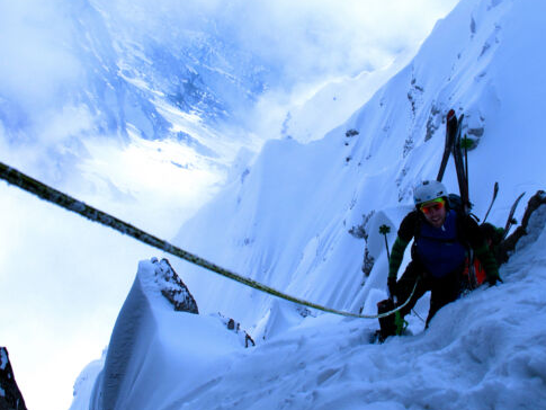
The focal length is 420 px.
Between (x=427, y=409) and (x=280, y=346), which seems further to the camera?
(x=280, y=346)

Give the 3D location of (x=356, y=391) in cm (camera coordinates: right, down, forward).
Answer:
(54, 121, 263)

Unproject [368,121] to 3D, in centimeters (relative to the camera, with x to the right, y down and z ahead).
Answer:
(1015, -881, 4455)

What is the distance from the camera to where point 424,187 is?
3.39 metres

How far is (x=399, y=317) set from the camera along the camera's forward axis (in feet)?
12.5

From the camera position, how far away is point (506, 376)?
2.14 m

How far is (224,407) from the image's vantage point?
13.7 ft

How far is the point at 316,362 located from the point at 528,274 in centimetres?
209

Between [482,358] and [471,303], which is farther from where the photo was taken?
[471,303]

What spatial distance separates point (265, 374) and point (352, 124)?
4374 cm

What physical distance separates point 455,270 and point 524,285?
0.58 metres

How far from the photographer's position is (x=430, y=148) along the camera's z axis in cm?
2121

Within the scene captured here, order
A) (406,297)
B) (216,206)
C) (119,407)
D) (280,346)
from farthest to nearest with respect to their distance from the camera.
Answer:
1. (216,206)
2. (119,407)
3. (280,346)
4. (406,297)

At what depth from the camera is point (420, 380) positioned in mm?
2469

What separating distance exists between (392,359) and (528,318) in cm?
101

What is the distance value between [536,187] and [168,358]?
10.5 m

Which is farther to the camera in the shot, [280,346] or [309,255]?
[309,255]

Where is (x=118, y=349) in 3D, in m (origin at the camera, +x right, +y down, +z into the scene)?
(-2.87, 2.71, 7.94)

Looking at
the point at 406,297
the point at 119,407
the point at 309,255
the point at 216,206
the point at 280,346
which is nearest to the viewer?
the point at 406,297

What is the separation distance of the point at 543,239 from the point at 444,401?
262cm

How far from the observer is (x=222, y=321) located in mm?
9237

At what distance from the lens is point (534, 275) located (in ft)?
11.1

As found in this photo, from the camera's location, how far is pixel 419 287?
3.86 m
